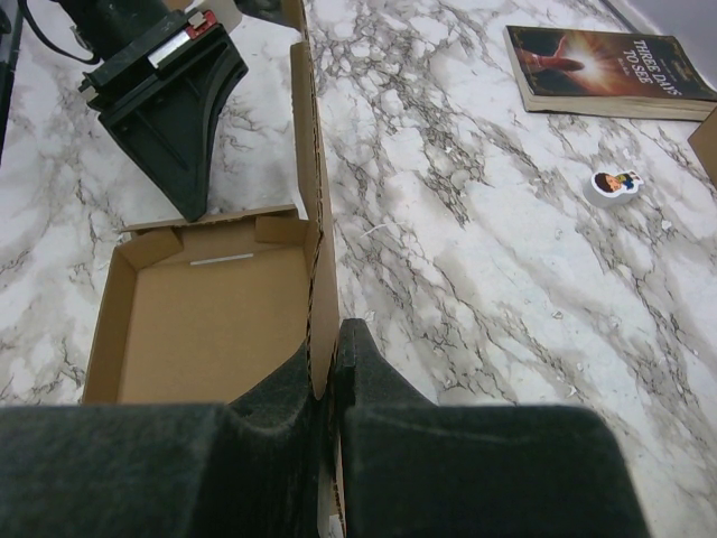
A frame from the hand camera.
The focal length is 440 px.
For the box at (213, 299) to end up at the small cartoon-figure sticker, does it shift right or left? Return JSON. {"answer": "right"}
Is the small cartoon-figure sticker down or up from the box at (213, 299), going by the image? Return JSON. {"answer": "up"}
